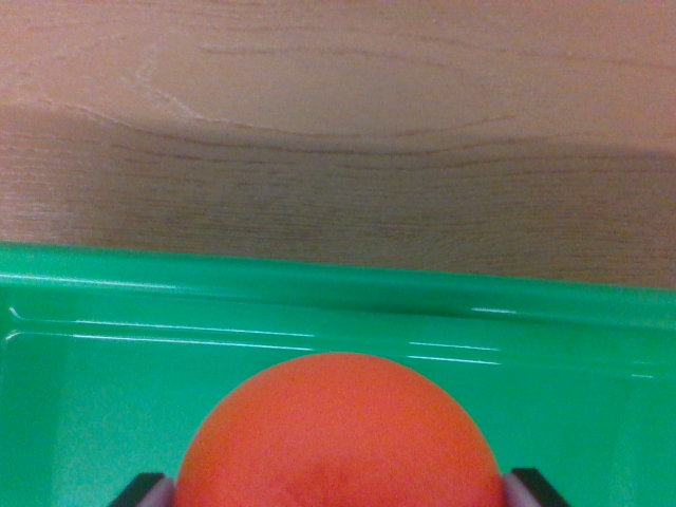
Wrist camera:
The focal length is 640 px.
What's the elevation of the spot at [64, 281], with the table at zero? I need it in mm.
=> about 133 mm
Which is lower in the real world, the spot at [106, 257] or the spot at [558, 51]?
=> the spot at [558, 51]
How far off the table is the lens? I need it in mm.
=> about 317 mm
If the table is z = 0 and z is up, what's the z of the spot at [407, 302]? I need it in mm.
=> about 130 mm
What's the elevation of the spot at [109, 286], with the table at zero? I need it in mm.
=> about 132 mm
